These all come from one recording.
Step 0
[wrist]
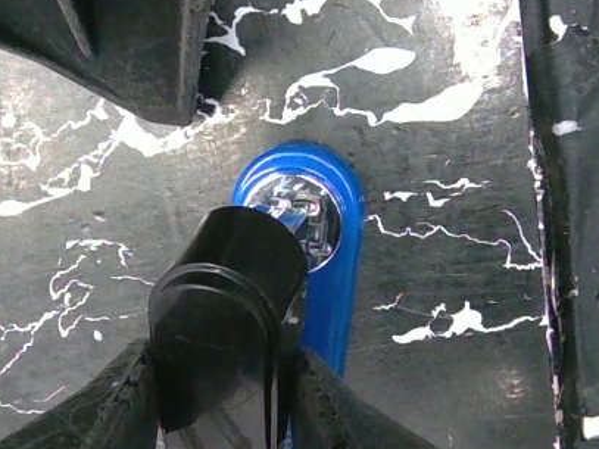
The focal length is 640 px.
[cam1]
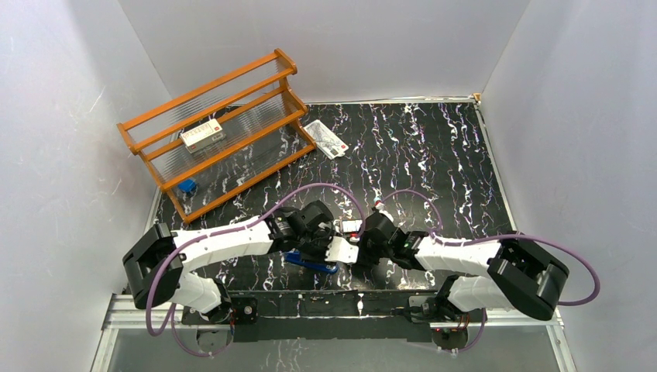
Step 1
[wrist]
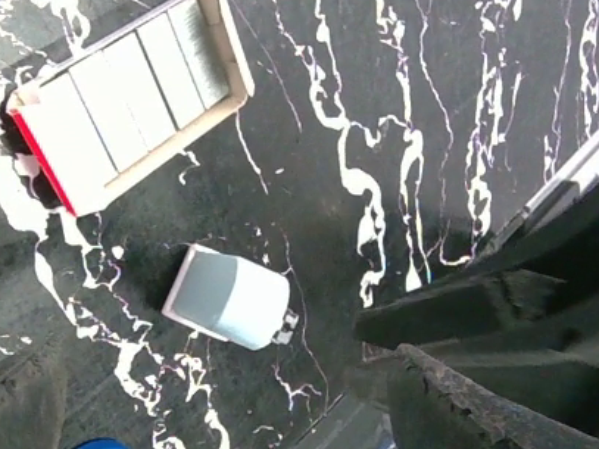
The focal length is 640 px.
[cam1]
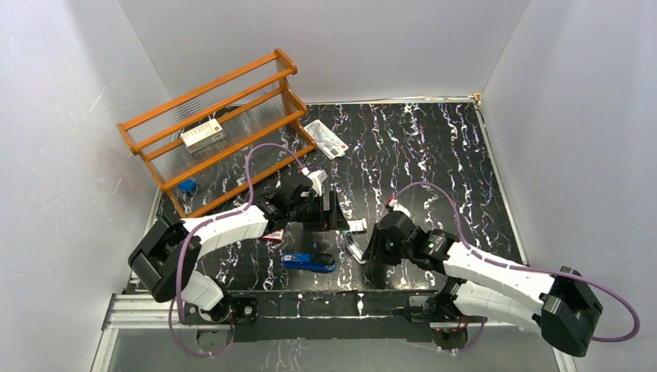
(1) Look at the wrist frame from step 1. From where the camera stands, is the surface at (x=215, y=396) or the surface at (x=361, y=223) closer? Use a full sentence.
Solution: Between the surface at (x=361, y=223) and the surface at (x=215, y=396), the nearer to the camera turns out to be the surface at (x=215, y=396).
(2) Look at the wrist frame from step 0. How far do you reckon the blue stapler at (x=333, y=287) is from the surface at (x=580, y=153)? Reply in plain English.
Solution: Straight-line distance, the blue stapler at (x=333, y=287) to the surface at (x=580, y=153): 76 millimetres.
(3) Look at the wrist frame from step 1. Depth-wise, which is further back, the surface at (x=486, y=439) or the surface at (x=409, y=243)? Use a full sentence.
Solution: Out of the surface at (x=486, y=439) and the surface at (x=409, y=243), the one further from the camera is the surface at (x=409, y=243).
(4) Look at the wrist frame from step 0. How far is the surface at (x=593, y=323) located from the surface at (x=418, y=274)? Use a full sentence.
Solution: The distance separating the surface at (x=593, y=323) and the surface at (x=418, y=274) is roughly 53 millimetres.
